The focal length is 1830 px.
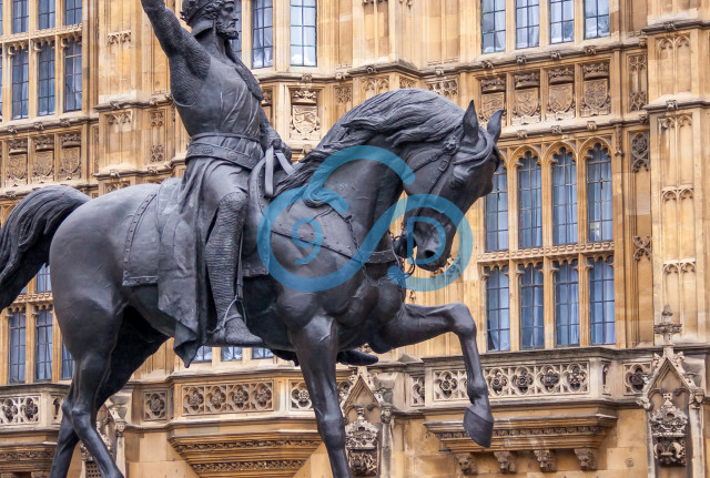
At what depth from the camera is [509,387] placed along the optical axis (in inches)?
1070

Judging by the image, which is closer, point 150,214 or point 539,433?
point 150,214

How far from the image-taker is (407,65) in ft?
95.1

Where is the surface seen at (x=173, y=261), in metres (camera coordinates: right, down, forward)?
(-1.09, 0.13, 11.00)

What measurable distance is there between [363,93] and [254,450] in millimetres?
5909

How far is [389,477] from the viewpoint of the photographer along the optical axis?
91.6 feet

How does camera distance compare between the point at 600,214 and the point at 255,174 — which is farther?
the point at 600,214

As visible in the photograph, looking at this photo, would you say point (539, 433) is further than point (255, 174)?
Yes

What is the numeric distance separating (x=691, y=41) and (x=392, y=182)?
1672 centimetres

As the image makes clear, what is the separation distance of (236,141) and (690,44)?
16.4 metres

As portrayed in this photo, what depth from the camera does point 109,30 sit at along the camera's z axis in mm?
31451

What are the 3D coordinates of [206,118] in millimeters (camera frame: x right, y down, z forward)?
(-925, -756, 11450)

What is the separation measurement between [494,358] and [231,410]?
14.6ft

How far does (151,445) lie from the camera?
30119 millimetres

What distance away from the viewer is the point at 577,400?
2651 centimetres

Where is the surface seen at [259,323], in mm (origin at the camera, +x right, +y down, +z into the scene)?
(-580, 510, 11095)

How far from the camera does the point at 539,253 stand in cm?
2824

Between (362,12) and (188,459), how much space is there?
771 centimetres

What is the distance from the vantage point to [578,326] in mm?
27907

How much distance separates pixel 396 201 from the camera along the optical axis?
10903 mm

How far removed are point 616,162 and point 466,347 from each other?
17577 millimetres
